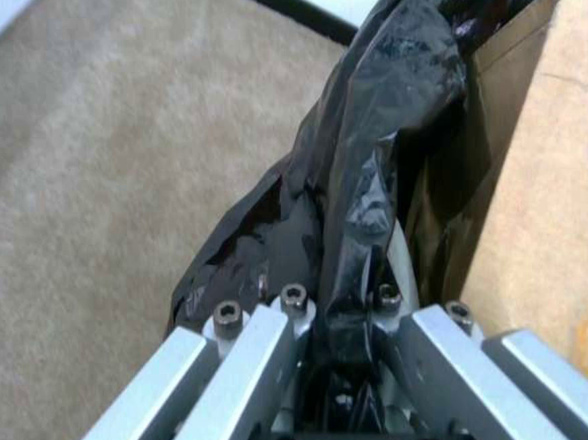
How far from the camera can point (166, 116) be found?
636 millimetres

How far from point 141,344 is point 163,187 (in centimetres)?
20.6

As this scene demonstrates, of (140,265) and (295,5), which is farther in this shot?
(295,5)

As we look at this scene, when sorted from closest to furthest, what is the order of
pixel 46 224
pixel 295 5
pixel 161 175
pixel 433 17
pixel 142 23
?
pixel 433 17 → pixel 46 224 → pixel 161 175 → pixel 142 23 → pixel 295 5

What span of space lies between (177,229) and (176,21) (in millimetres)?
411

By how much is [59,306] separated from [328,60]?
0.708 meters

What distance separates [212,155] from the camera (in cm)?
63.3

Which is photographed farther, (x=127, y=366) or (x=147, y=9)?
(x=147, y=9)

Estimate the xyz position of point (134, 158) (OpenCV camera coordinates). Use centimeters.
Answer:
(-28.2, -8.1, 57.9)

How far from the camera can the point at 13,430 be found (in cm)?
38.9

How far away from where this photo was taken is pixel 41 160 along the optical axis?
524mm

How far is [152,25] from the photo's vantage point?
0.719m

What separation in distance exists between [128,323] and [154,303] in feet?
0.134

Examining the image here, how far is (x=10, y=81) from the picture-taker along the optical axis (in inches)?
22.09

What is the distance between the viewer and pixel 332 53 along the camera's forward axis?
34.63 inches

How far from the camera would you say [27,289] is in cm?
44.9

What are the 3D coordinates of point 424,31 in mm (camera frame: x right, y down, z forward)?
(45, -49, 113)

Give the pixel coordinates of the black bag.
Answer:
[370, 144]
